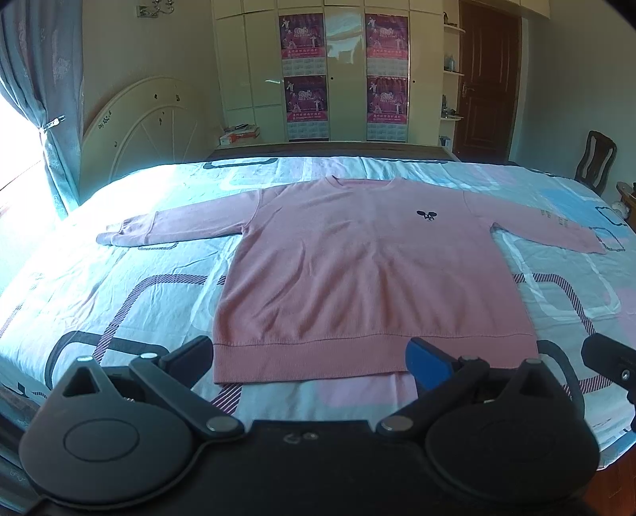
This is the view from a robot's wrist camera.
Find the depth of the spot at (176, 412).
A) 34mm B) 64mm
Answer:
B
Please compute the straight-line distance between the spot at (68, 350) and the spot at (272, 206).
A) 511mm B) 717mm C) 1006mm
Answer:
A
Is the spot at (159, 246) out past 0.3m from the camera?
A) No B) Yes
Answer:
B
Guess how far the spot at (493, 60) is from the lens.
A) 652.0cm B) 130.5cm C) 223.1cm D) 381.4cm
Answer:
C
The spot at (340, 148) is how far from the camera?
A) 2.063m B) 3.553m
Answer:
A
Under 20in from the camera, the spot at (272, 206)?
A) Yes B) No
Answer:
B
